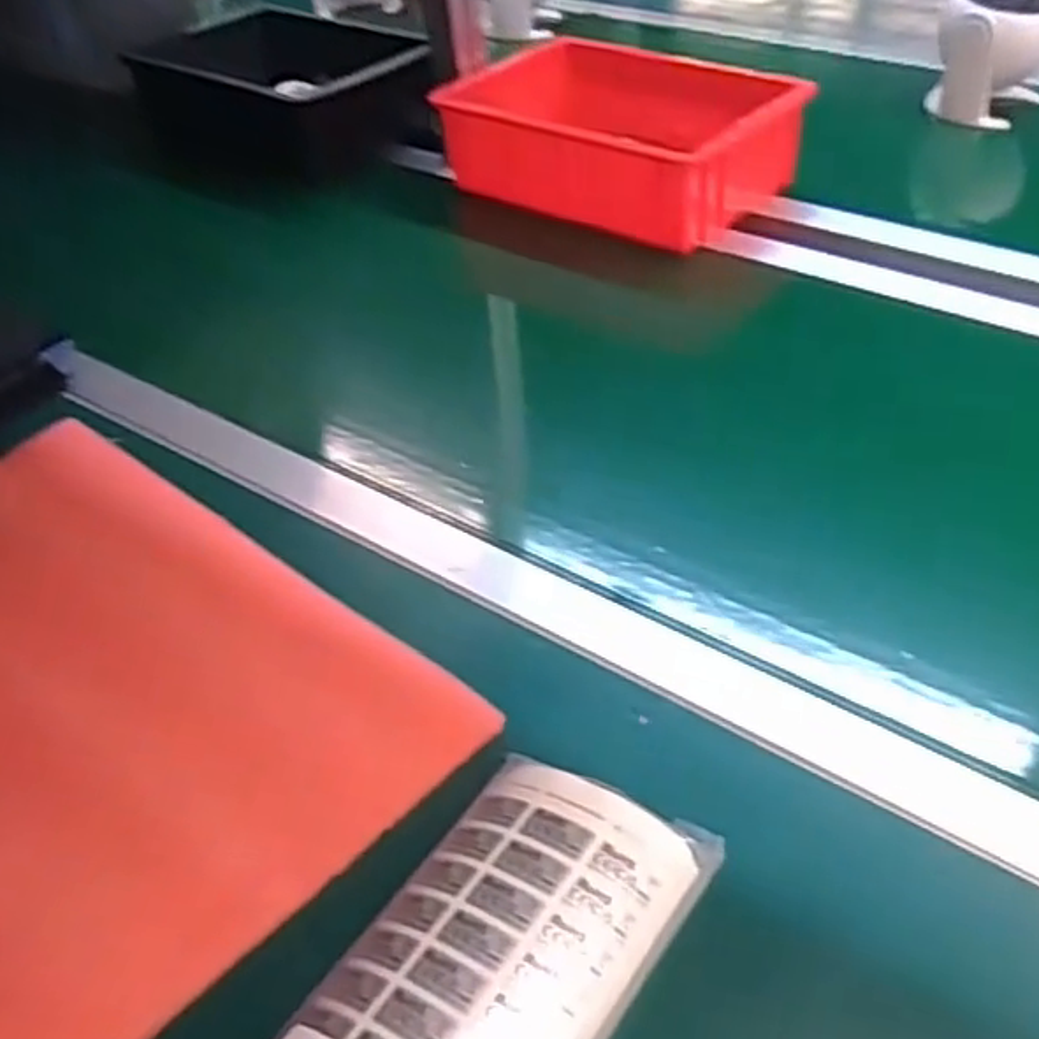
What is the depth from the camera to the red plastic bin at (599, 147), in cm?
92.8
